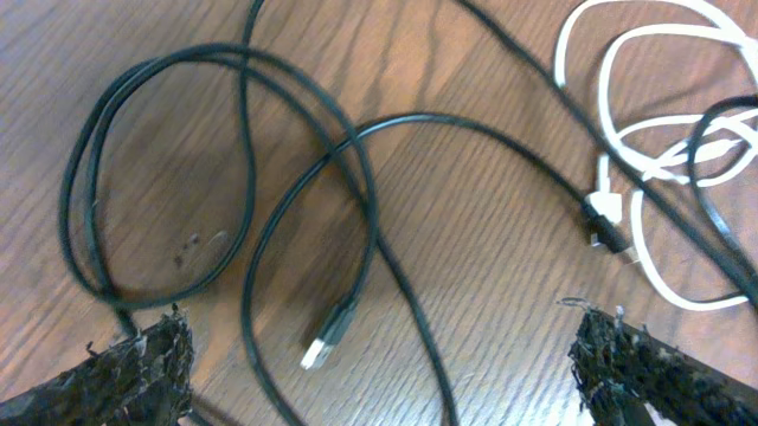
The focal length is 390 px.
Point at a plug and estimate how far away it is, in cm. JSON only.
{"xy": [335, 326], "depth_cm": 16.4}
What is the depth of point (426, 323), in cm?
17.7
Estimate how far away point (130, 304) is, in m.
0.172
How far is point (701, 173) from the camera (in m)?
0.196
